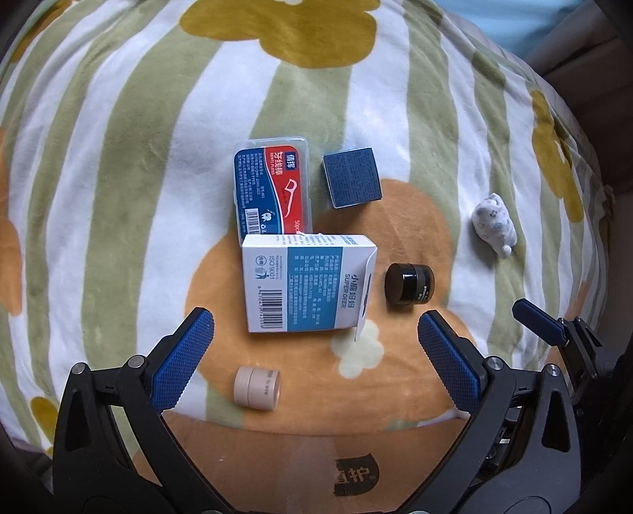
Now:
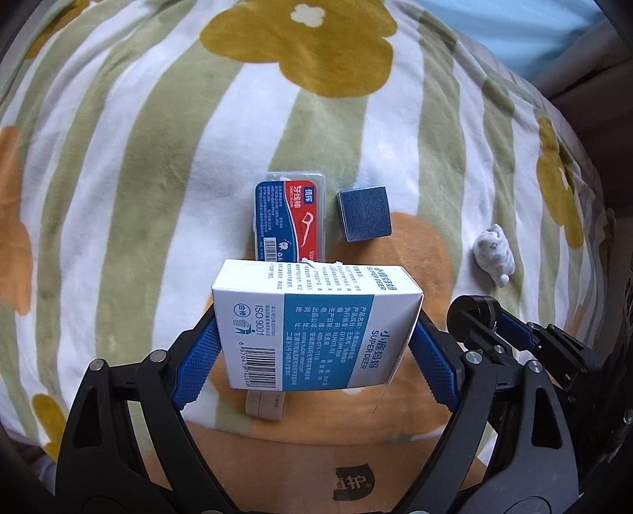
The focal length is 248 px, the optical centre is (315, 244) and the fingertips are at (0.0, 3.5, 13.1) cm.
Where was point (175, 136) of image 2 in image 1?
[154, 115]
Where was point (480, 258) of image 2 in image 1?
[480, 227]
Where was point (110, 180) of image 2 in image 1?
[92, 165]
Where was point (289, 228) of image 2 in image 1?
[271, 197]
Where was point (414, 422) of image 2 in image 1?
[420, 406]
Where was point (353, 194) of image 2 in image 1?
[337, 157]
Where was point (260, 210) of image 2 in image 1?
[240, 180]
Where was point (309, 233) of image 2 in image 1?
[293, 201]
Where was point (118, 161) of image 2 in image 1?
[98, 145]
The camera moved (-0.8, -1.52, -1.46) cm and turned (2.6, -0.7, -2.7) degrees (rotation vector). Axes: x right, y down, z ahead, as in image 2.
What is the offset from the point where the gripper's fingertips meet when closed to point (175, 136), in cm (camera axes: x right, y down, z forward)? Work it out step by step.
In image 1: (154, 115)
Lens distortion: too large to triangulate
Estimated depth ≈ 18.8 cm
Right of the camera ≈ -13.2 cm
Down from the camera ≈ -10.2 cm
From the fingertips = (right, down, depth) - fingertips = (-13.2, -10.2, 18.8) - (0.0, 3.5, 13.1) = (-13.2, -13.7, 5.7) cm
Between the fingers? no
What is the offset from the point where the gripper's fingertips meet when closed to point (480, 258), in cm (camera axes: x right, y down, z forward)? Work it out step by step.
In image 1: (480, 227)
Lens distortion: too large to triangulate
Estimated depth ≈ 23.4 cm
Right of the camera ≈ 18.7 cm
Down from the camera ≈ 1.5 cm
From the fingertips = (right, down, depth) - fingertips = (18.7, 1.5, 23.4) - (0.0, 3.5, 13.1) = (18.7, -2.0, 10.3) cm
Between the fingers? no
